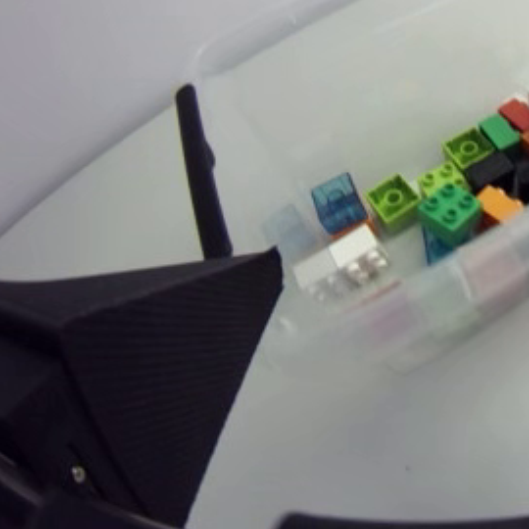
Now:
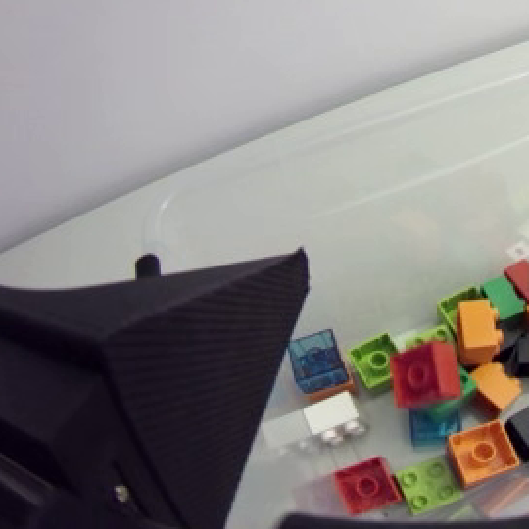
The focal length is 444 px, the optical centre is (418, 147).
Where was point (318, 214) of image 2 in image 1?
[323, 55]
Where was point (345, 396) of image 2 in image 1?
[365, 230]
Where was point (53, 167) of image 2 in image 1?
[88, 102]
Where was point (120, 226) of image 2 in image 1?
[156, 141]
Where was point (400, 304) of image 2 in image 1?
[408, 146]
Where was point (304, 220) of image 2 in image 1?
[312, 61]
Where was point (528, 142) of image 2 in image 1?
out of view
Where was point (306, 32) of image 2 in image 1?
out of view
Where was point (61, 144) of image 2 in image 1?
[94, 78]
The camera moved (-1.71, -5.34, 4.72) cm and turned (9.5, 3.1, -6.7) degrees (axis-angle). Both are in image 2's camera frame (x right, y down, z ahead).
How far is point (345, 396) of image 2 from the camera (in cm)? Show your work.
Match in image 1: (365, 230)
Lens distortion: too large to triangulate
Depth ~ 23.8 cm
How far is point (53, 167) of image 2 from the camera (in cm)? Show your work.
Match in image 1: (88, 102)
Lens distortion: too large to triangulate
Depth ~ 35.9 cm
